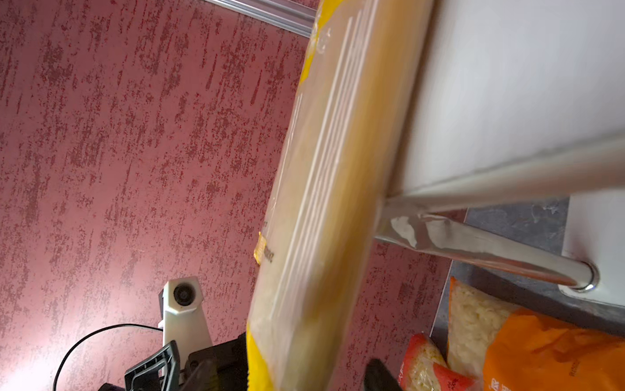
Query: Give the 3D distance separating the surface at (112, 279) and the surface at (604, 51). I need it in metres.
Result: About 0.675 metres.
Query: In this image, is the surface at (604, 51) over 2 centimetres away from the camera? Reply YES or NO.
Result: YES
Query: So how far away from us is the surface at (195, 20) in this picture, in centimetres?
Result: About 54.6 centimetres.
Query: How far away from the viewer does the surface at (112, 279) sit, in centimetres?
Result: The surface at (112, 279) sits about 53.8 centimetres away.
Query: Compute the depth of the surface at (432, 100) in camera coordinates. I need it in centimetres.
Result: Roughly 7.9 centimetres.
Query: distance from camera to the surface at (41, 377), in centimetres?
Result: Close to 52.3 centimetres.
